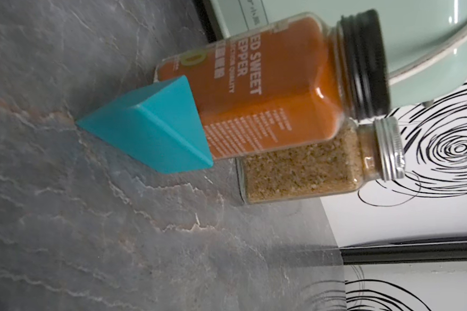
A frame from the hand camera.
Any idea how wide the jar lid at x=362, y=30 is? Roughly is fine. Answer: 14mm
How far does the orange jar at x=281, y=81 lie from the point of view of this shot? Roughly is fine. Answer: 144mm
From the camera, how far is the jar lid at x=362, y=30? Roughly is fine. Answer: 138mm
